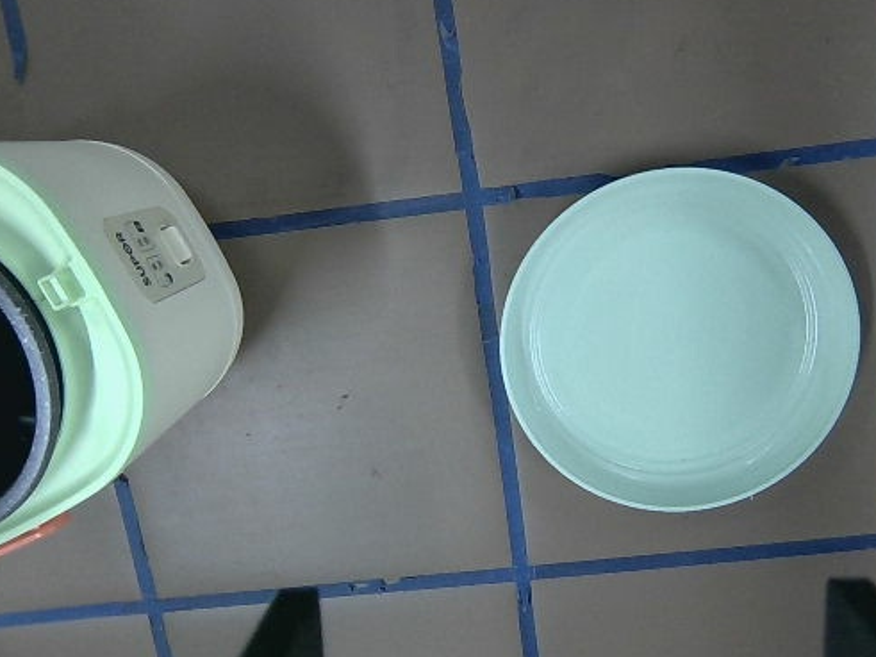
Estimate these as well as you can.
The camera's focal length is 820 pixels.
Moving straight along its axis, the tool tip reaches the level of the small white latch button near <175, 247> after 261 millimeters.
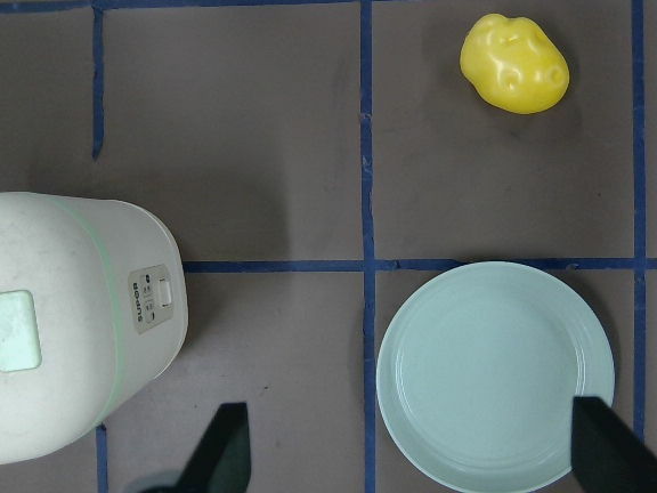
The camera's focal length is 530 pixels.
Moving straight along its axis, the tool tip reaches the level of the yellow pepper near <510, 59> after 281 millimeters.
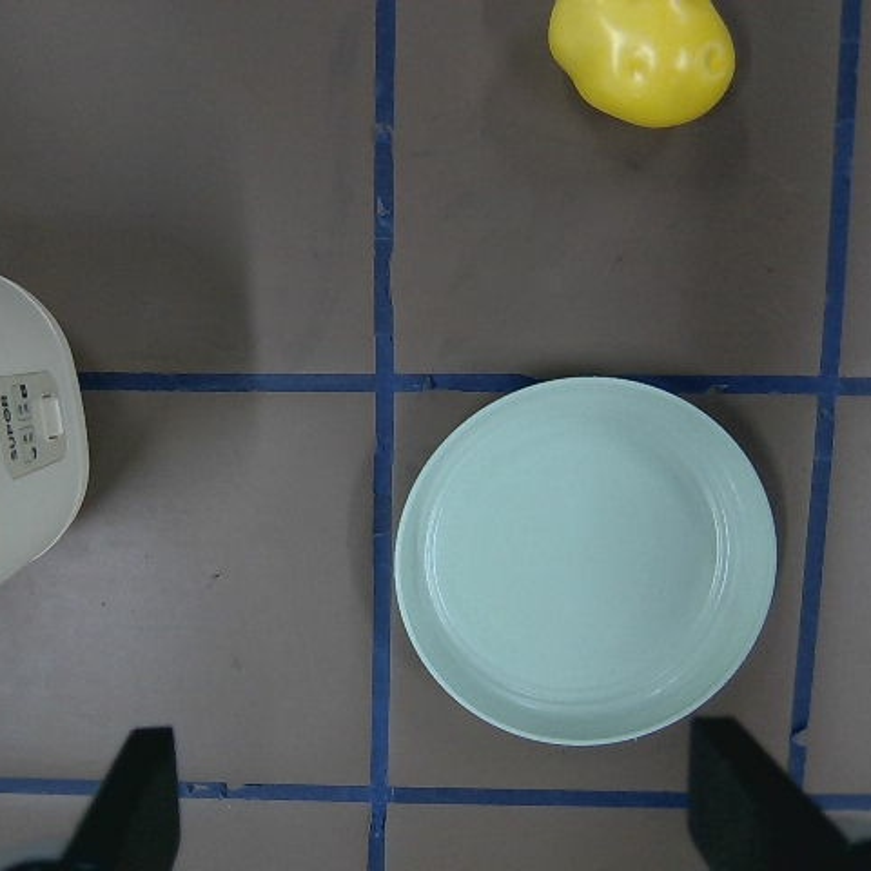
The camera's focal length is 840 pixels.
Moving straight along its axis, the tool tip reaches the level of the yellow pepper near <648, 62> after 255 millimeters.
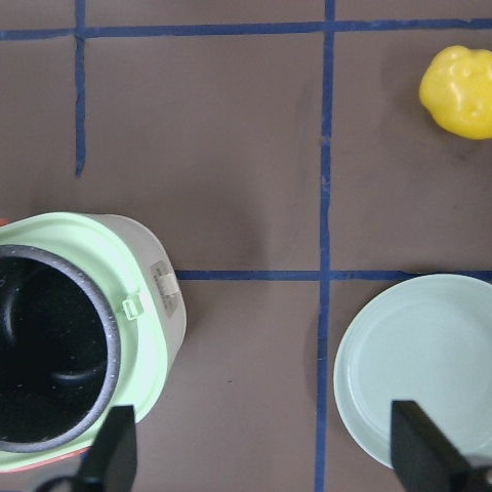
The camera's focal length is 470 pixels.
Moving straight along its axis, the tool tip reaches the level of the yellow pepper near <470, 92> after 268 millimeters.
